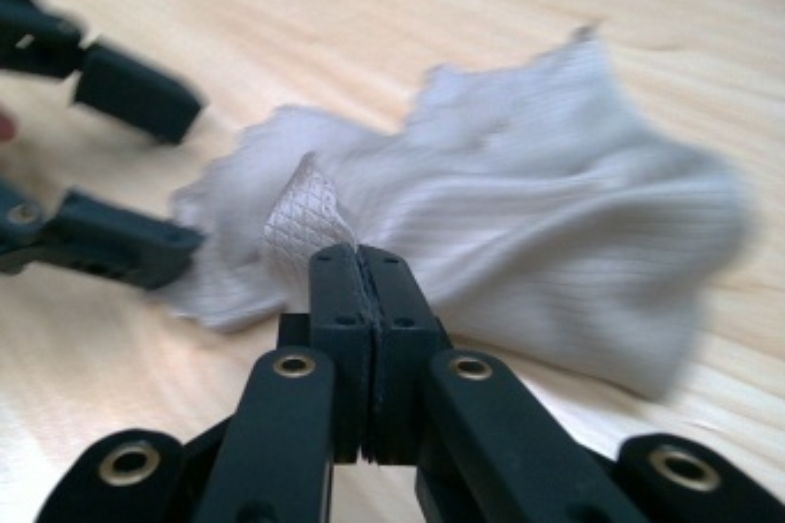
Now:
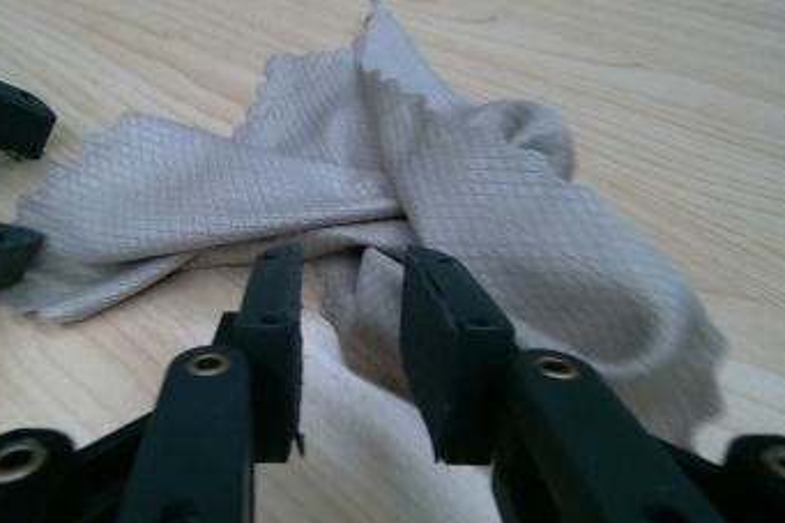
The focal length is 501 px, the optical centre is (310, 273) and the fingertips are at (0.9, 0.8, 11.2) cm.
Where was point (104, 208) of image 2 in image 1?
[258, 207]
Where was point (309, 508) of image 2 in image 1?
out of view
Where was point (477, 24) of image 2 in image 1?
[657, 51]
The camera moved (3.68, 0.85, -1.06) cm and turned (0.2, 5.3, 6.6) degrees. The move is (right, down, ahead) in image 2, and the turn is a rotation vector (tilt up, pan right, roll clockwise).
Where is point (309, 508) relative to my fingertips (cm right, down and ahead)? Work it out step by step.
In image 1: out of view, so can't triangulate
Depth by eye: about 12.1 cm
Right of the camera = (x - centre x) * depth / focal length = (309 - 310) * 12.1 / 501 = 0.0 cm
Down from the camera = (y - centre y) * depth / focal length = (508 - 273) * 12.1 / 501 = 5.7 cm
From the fingertips = (right, down, depth) - fingertips = (0.0, 5.7, 12.1) - (0.9, 0.8, 11.2) = (-0.9, 4.9, 0.9) cm
Would closing now pinch that exact spot? no
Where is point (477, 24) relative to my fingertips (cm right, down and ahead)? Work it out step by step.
In image 1: (657, 51)
Lens distortion: small
Without the rotation = (657, 51) rotated by (-0.2, -5.3, -6.6) degrees = (567, 31)
Shift in x = 567 - 477 = 90 px
Pixels from centre = 567 - 310 = 257 px
Depth = (focal length * move right - pixels from centre * move ahead) / shift = (501 * 3.68 - 257 * (-1.06)) / 90 = (1843.68 - (-272.42)) / 90 = 2116.1 / 90 = 23.5 cm
Right of the camera = (x - centre x) * depth / focal length = (477 - 310) * 23.5 / 501 = 7.8 cm
Down from the camera = (y - centre y) * depth / focal length = (24 - 273) * 23.5 / 501 = -11.7 cm
From the fingertips = (right, down, depth) - fingertips = (7.8, -11.7, 23.5) - (0.9, 0.8, 11.2) = (6.9, -12.5, 12.3) cm
Would closing now pinch that exact spot? no
